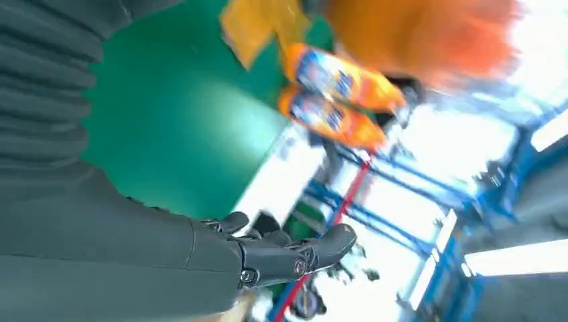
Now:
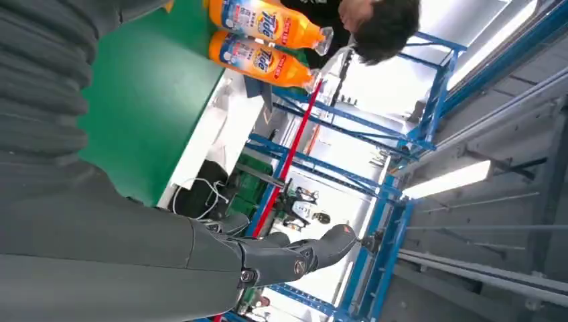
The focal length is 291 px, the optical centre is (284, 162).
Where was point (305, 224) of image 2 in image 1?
[351, 277]
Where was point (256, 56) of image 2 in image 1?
[327, 114]
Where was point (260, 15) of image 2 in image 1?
[337, 75]
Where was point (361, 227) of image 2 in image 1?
[412, 293]
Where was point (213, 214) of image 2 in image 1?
hidden
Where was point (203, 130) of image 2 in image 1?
[261, 179]
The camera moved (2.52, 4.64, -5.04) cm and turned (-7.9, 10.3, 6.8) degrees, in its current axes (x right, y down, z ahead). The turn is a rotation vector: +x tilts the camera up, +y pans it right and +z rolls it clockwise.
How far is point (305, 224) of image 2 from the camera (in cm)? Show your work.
Same point in image 1: (351, 277)
Lens distortion: small
With the camera's turn undone = (351, 277) rotated by (7.9, -10.3, -6.8) degrees = (306, 225)
Shift in x = 306 - 305 = 1 px, too small to triangulate
Depth ~ 395.1 cm
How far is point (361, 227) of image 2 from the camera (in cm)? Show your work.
Same point in image 1: (412, 293)
Lens distortion: small
With the camera's turn undone = (412, 293) rotated by (7.9, -10.3, -6.8) degrees = (360, 230)
Shift in y = 230 - 227 = 3 px, too small to triangulate
Depth ~ 550.5 cm
